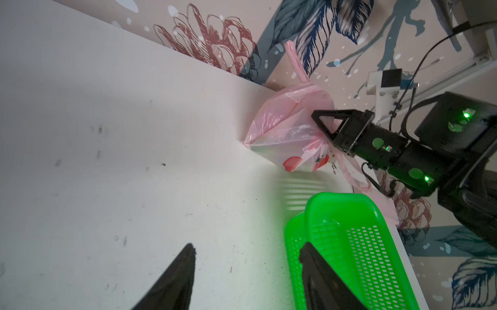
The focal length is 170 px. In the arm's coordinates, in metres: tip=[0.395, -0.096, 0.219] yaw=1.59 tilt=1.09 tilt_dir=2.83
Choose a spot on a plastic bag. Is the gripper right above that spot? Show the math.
Plastic bag: at (285, 136)
Spot straight below the gripper: (168, 258)
Offset right in the image ≈ 0.165 m
Offset up in the image ≈ 0.199 m
Image right, in the arm's axes = (cos(yaw), sin(yaw)) = (cos(1.59), sin(1.59)) = (-0.019, 1.000)
Image up, in the arm's axes = (-sin(yaw), cos(yaw)) = (-1.000, -0.019)
Move = offset right × image right + offset up × image up = 0.165 × (-0.019, 1.000) + 0.199 × (-1.000, -0.019) = (-0.202, 0.161) m
Target = tip + move = (0.395, -0.096) + (-0.202, 0.161) = (0.193, 0.065) m
Distance to move = √((-0.202)² + 0.161²) = 0.258 m
Lined up (within 0.02 m)? 0.258 ≥ 0.02, so no
